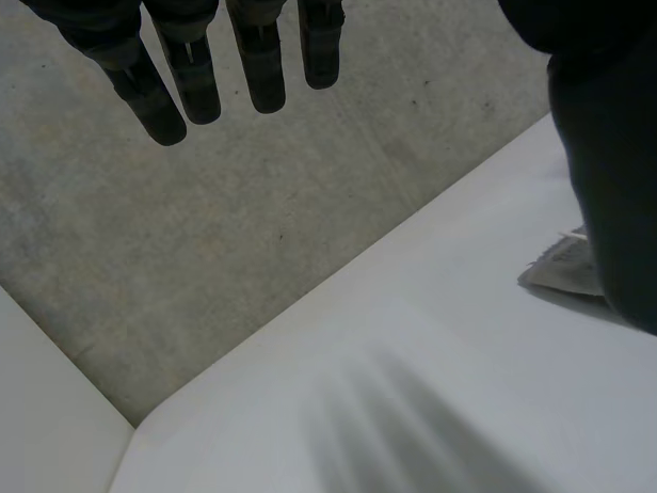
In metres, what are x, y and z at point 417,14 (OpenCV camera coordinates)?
(0.145, -0.377, 0.675)

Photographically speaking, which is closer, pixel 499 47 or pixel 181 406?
pixel 181 406

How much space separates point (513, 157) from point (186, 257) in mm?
525

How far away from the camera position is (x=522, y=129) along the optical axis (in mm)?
740

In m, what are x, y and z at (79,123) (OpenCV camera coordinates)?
(-0.352, -0.174, 0.590)

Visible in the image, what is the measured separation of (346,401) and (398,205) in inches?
17.18

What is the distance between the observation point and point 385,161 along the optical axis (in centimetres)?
69.3

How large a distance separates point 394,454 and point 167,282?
1.616 ft

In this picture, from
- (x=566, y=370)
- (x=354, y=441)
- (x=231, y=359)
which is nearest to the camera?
(x=566, y=370)

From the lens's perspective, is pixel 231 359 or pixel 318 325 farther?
pixel 231 359

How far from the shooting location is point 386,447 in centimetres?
25.6

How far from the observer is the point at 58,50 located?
0.575 m

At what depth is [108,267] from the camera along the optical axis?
0.622m

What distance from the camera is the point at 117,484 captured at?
1.607 feet

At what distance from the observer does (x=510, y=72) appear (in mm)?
724

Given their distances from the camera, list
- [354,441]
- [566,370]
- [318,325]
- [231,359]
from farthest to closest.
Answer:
[231,359] > [318,325] > [354,441] > [566,370]

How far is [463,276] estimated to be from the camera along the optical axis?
1.288 ft

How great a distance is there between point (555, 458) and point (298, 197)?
0.536 meters

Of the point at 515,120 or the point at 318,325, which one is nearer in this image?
the point at 318,325

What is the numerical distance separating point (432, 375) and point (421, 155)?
48.9 centimetres

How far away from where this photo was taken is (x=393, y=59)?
0.675 m

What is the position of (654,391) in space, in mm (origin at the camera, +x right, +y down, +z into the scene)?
(147, 65, 185)

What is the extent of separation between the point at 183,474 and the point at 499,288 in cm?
34.2
